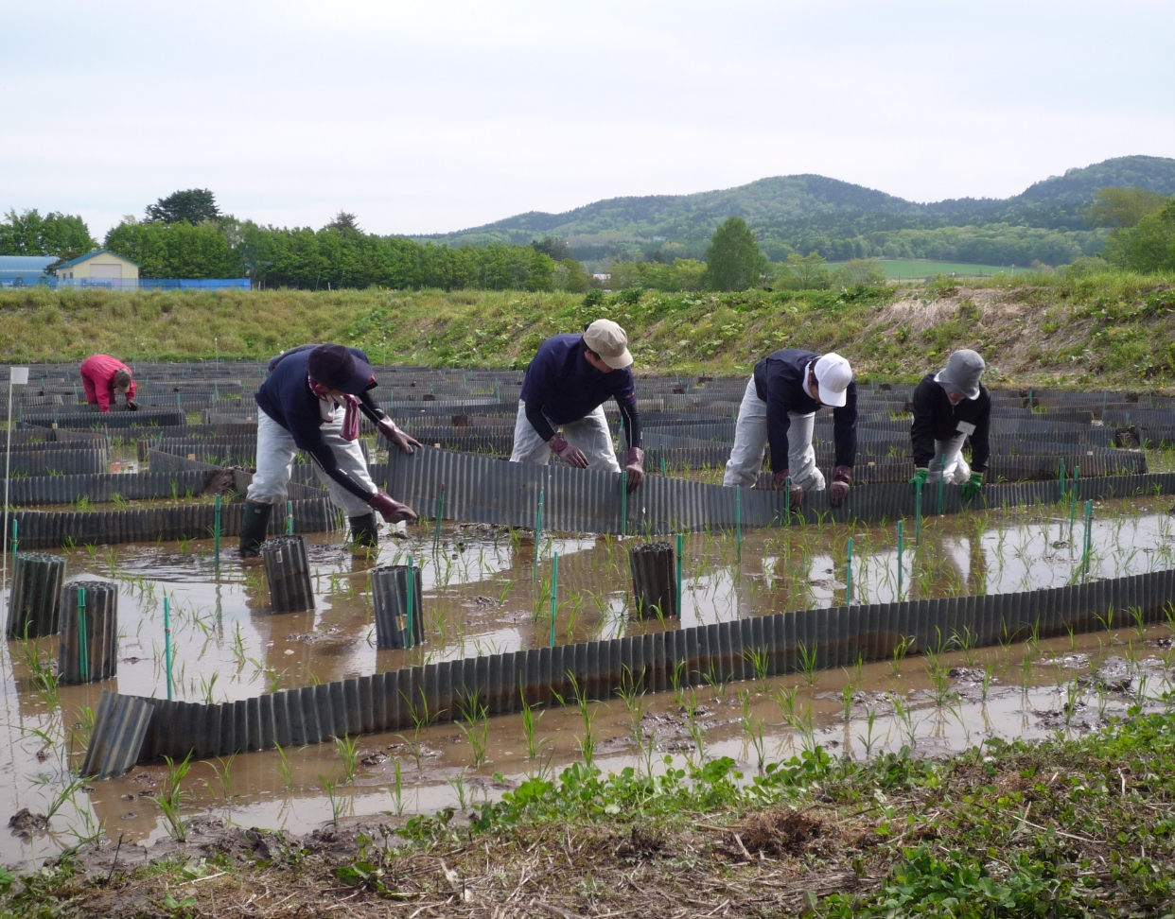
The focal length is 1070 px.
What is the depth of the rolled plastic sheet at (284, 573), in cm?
494.1
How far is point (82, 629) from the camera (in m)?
3.963
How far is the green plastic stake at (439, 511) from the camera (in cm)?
666.0
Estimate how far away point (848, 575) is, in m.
4.668
